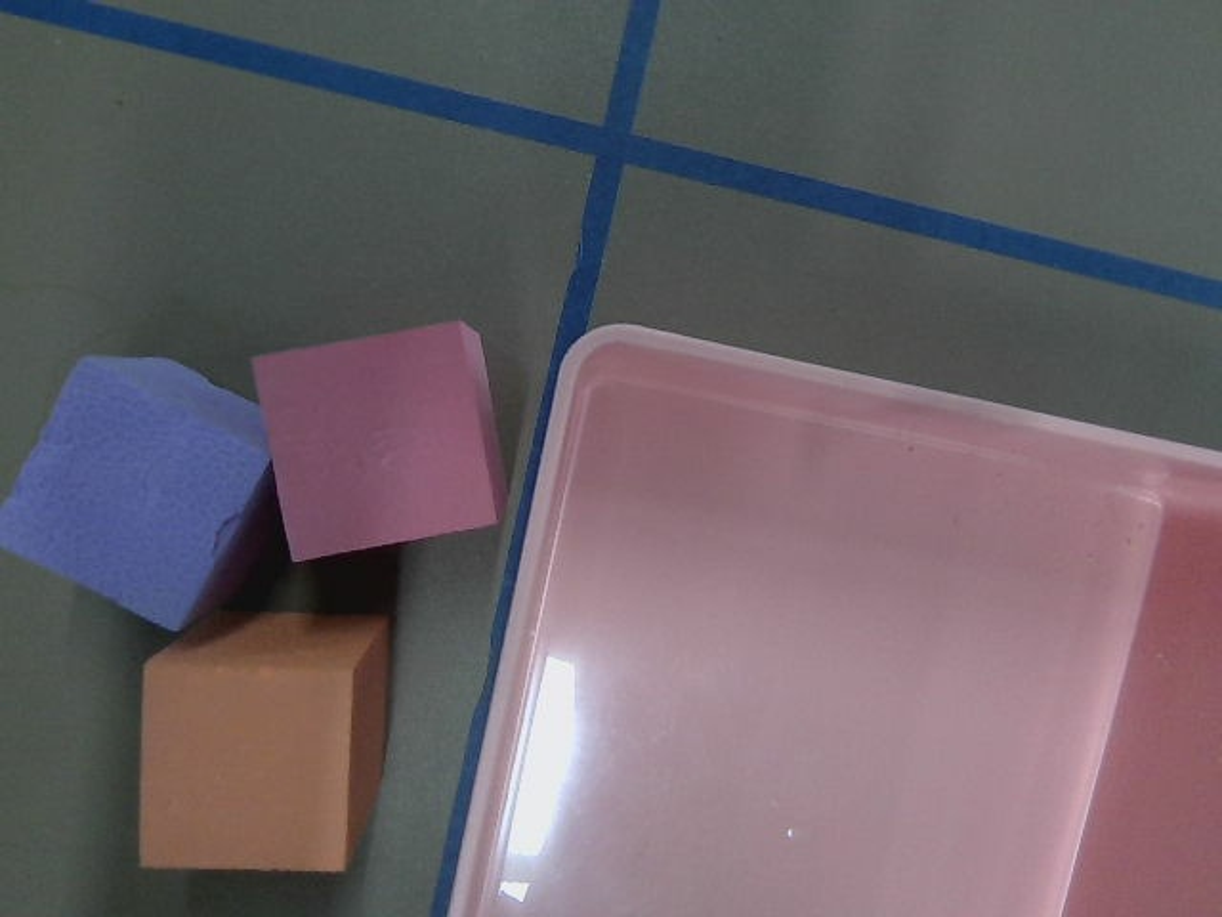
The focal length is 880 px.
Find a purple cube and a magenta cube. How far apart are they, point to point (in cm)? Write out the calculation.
Purple cube: pixel (142, 491), depth ≈ 24.1 cm
Magenta cube: pixel (379, 421), depth ≈ 24.2 cm
Difference in the image plane ≈ 6.8 cm
Depth difference = 24.2 - 24.1 = 0.1 cm
Straight-line distance = √(difference in the image plane² + depth difference²) = √(6.8² + 0.1²) = 6.8 cm
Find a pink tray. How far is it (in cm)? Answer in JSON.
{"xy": [863, 648], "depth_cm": 32.1}
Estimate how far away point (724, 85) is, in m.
0.301
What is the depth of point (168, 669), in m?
0.247
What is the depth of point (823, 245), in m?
0.309
